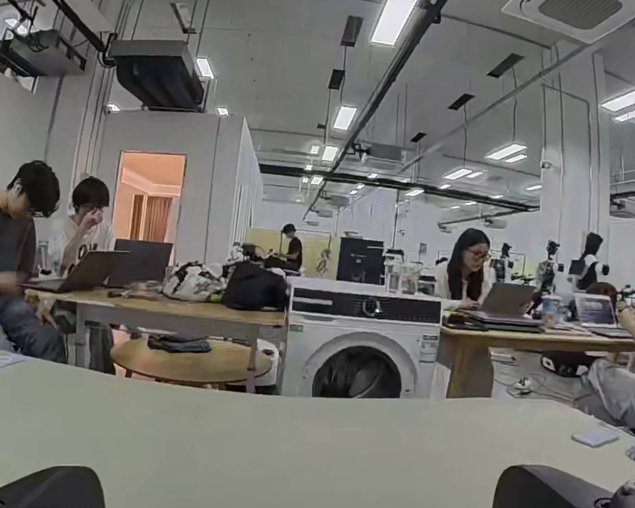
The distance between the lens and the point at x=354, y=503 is 572 mm.
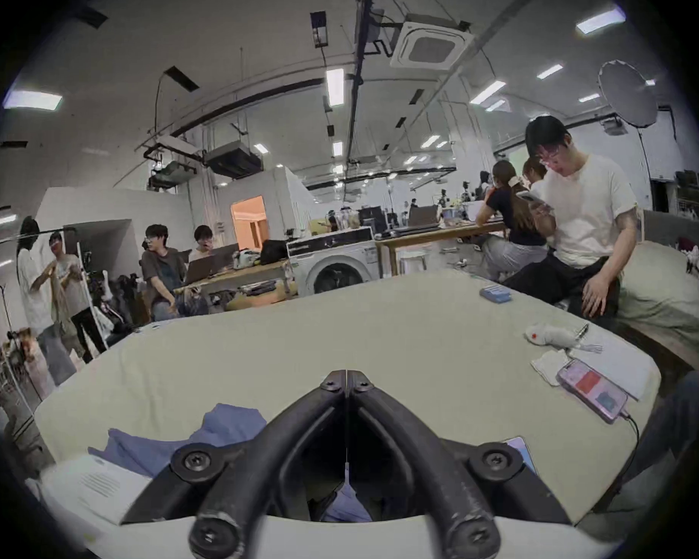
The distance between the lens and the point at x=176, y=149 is 2949 mm.
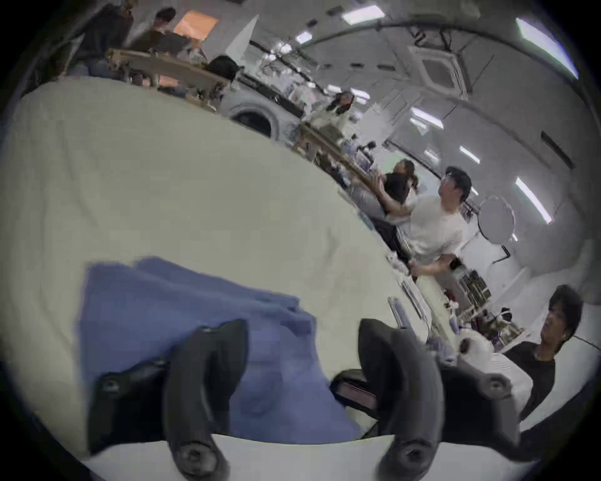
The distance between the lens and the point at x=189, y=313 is 127 mm.
